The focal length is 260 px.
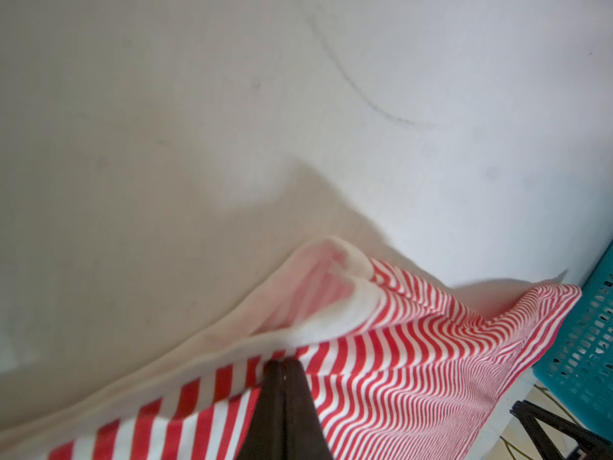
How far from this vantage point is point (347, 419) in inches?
5.48

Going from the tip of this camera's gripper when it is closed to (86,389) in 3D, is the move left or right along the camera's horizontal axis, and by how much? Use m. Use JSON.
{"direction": "left", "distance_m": 0.045}

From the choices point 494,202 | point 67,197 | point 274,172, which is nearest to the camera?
point 67,197

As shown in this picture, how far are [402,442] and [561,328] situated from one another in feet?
1.29

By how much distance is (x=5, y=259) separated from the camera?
4.1cm

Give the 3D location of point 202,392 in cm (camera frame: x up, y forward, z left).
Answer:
(-4.6, 7.5, 3.2)

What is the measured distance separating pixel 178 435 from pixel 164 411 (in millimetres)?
12

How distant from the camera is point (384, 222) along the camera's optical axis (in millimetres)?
95

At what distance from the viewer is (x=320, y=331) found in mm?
100

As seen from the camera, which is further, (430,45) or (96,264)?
(430,45)

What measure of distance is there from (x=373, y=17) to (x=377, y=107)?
1.9 centimetres

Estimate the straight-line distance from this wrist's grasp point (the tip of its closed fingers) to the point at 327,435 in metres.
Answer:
0.07

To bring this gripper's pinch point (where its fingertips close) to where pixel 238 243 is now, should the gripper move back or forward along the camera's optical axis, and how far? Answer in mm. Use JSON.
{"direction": "back", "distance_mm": 28}

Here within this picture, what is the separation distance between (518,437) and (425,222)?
2.613 ft

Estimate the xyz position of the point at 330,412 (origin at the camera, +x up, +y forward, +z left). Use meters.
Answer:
(-0.082, 0.125, -0.011)

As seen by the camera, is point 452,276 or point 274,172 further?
point 452,276

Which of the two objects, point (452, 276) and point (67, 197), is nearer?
point (67, 197)

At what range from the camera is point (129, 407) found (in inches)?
2.51

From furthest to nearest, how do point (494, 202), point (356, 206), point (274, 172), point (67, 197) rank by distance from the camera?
1. point (494, 202)
2. point (356, 206)
3. point (274, 172)
4. point (67, 197)

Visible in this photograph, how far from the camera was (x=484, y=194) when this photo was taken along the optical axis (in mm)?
122

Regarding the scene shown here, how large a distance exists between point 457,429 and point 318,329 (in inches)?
12.06

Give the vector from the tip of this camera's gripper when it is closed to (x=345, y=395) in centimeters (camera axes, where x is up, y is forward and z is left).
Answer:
(-2.6, 3.3, -2.7)

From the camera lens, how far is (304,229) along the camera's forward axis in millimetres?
78

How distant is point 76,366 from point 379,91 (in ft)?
0.33

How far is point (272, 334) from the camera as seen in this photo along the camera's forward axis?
85mm

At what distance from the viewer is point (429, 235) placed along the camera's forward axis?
0.11m

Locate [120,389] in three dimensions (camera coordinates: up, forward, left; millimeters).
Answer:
(-38, 61, 47)
